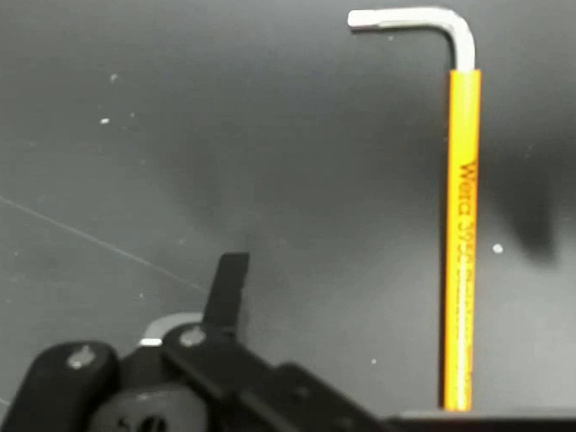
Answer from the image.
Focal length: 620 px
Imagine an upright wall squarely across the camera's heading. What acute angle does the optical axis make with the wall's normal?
74°

